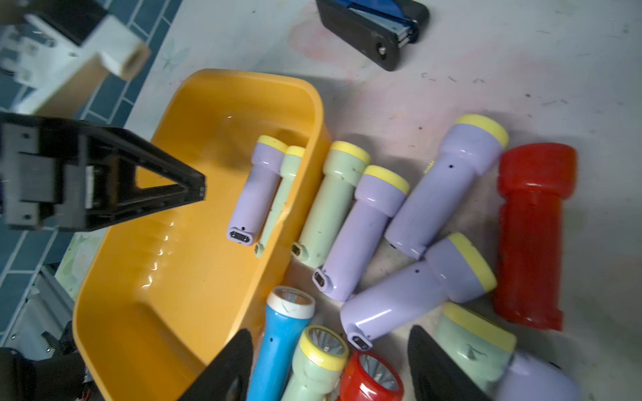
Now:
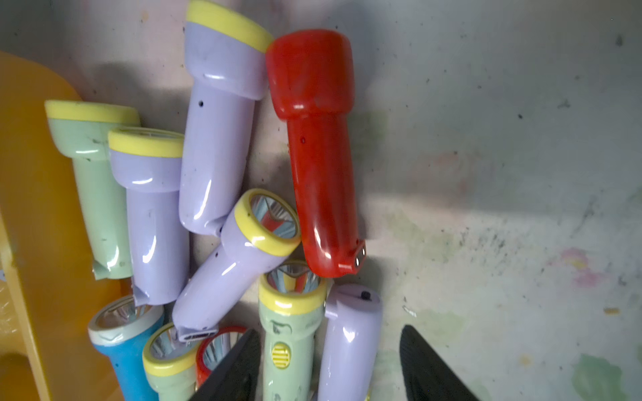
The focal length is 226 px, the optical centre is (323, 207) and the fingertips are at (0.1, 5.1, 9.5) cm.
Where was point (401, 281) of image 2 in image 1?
[588, 373]
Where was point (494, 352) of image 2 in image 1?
out of view
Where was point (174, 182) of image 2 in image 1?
[392, 211]
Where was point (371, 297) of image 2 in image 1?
[562, 370]
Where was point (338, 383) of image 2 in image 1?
out of view
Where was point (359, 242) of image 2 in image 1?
[557, 307]
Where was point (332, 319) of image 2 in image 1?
[519, 374]
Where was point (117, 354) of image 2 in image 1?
[279, 329]
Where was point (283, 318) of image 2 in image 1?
[483, 346]
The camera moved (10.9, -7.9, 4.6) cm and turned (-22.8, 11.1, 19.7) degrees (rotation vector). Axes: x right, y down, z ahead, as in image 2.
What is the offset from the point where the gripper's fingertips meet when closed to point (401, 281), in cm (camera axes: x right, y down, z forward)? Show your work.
In image 1: (588, 373)
Lens distortion: small
Without the rotation = (588, 373) rotated by (22.8, -11.1, -19.7) degrees = (499, 184)
Shift in x = 499 − 401 = 98 px
Pixels from centre = 499 − 323 = 176 px
Depth = (focal length × move right − pixels from centre × move ahead) ÷ shift = (226 × 10.9 − 176 × 4.6) ÷ 98 = (2463.4 − 809.6) ÷ 98 = 1653.8 ÷ 98 = 16.9 cm
Right of the camera ≈ 5.8 cm
Down from the camera ≈ 5.1 cm
Offset = (right, down, depth) − fingertips = (5.8, 5.1, 16.9) − (0.1, 5.1, 9.5) = (5.7, 0.0, 7.4) cm
If I closed now, would that point be between the fingertips? no
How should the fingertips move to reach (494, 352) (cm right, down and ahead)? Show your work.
In image 1: out of view, so can't triangulate
Depth ≈ 16.3 cm
Right of the camera ≈ 12.3 cm
Down from the camera ≈ 9.7 cm
Offset = (right, down, depth) − fingertips = (12.3, 9.7, 16.3) − (0.1, 5.1, 9.5) = (12.2, 4.6, 6.8) cm
If I closed now, would that point be between the fingertips? no
